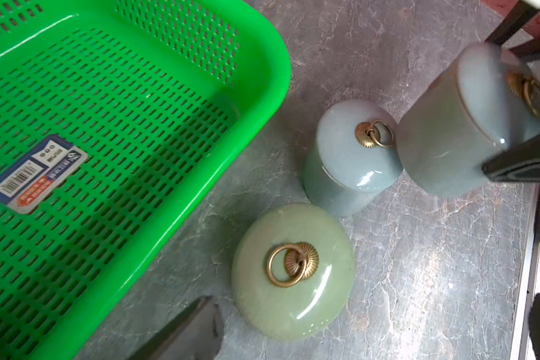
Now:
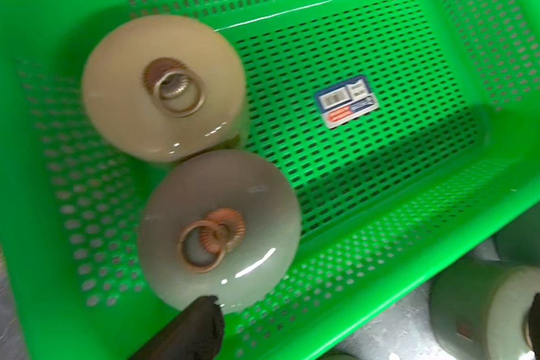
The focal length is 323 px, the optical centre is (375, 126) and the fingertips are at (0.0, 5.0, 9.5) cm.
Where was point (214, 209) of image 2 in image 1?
out of view
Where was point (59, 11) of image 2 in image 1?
out of view
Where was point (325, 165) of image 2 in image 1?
[39, 254]
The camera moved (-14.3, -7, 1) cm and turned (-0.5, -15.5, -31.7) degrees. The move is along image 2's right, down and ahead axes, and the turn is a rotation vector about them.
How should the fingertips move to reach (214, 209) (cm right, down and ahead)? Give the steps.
In image 1: out of view, so can't triangulate
Depth by eye ≈ 16.8 cm
Right of the camera ≈ -8.4 cm
Down from the camera ≈ 4.1 cm
Offset = (right, down, depth) − fingertips = (-8.4, 4.1, 16.8) − (0.0, 5.0, 9.5) = (-8.4, -0.9, 7.3) cm
Between the fingers? no
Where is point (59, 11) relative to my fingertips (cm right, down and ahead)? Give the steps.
In image 1: out of view, so can't triangulate
Depth by eye ≈ 19.7 cm
Right of the camera ≈ -19.4 cm
Down from the camera ≈ -6.6 cm
Offset = (right, down, depth) − fingertips = (-19.4, -6.6, 19.7) − (0.0, 5.0, 9.5) = (-19.4, -11.6, 10.2) cm
Between the fingers? no
